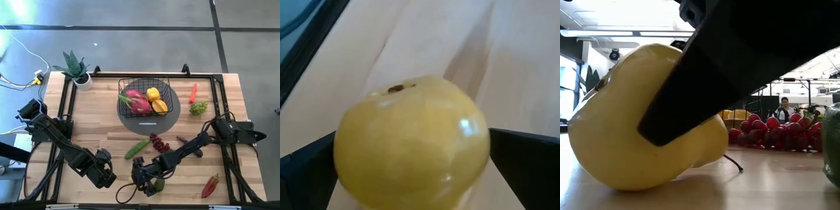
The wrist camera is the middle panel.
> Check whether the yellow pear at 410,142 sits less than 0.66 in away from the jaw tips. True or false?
False.
